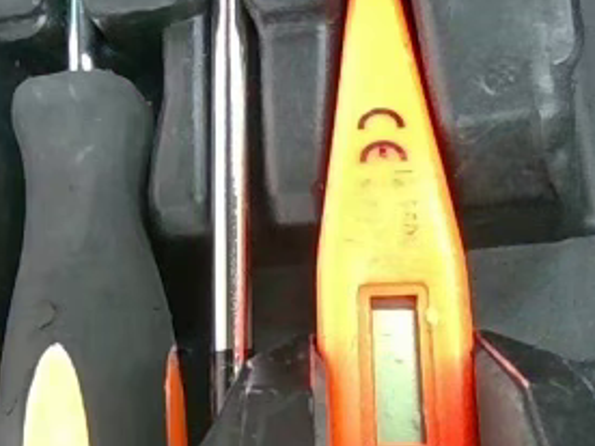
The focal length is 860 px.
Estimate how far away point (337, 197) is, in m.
0.098
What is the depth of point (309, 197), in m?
0.112
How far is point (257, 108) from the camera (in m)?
0.117
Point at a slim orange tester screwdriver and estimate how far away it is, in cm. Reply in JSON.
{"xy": [395, 384], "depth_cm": 9.1}
